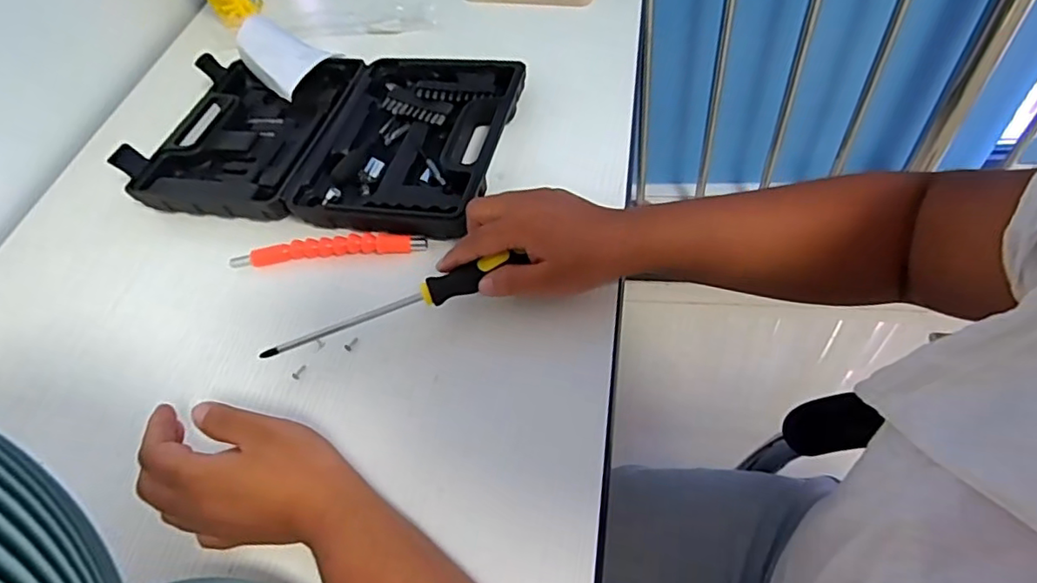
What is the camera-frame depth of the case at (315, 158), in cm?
54.7
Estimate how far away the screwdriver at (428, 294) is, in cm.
41.1
